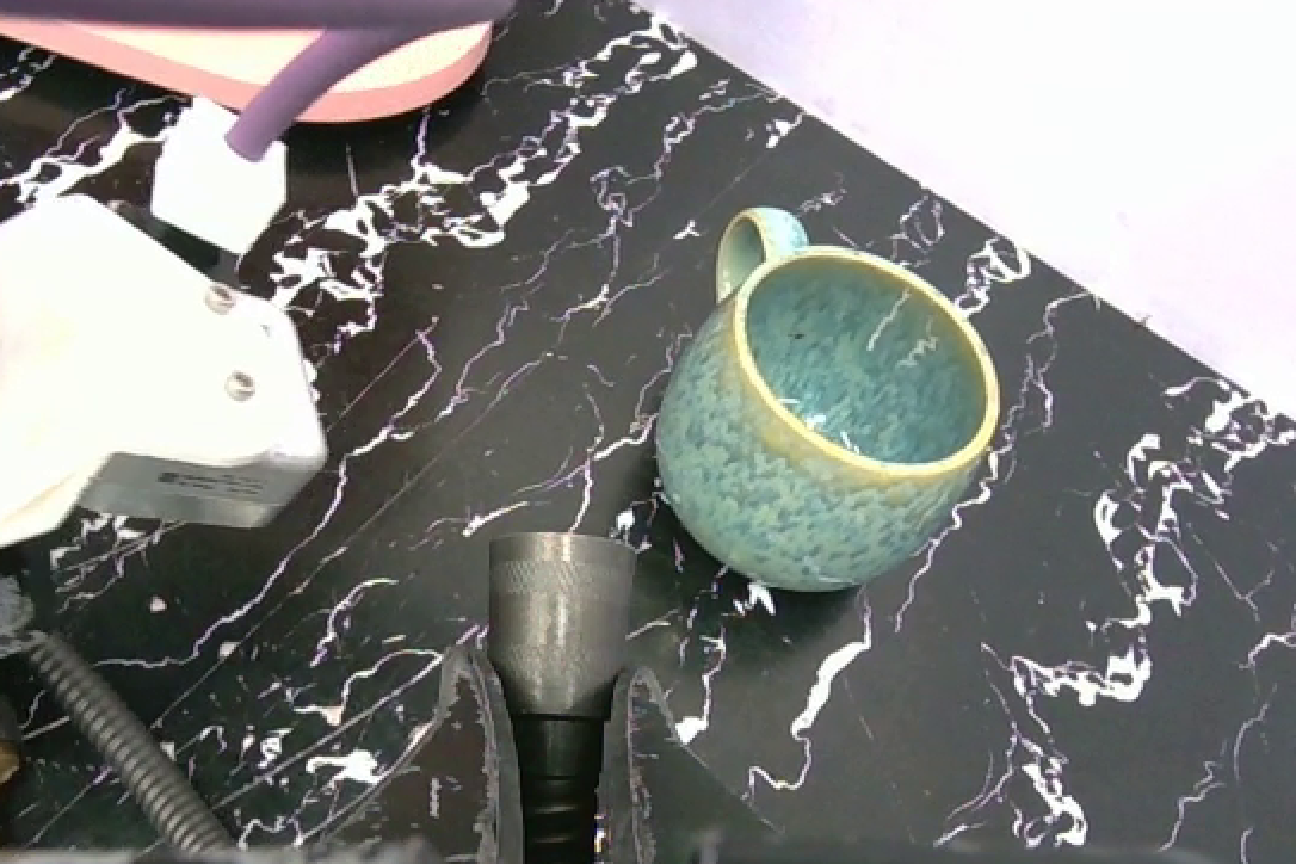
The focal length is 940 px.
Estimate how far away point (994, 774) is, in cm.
33.1
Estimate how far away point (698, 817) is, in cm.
8.5
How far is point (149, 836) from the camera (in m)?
0.263
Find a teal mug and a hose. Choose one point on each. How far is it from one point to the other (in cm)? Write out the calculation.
Teal mug: pixel (831, 397), depth ≈ 37.2 cm
Hose: pixel (184, 822), depth ≈ 24.9 cm
Offset in the image plane ≈ 24.6 cm
Depth offset = 37.2 - 24.9 = 12.3 cm
Total distance = √(offset in the image plane² + depth offset²) = √(24.6² + 12.3²) = 27.5 cm
